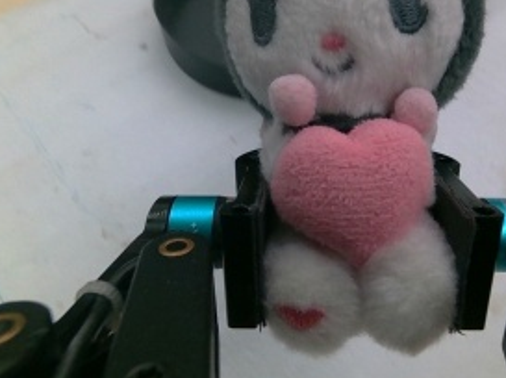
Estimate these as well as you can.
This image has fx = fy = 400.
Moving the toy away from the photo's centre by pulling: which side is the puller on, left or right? Right
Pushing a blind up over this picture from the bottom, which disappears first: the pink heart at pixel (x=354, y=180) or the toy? The pink heart
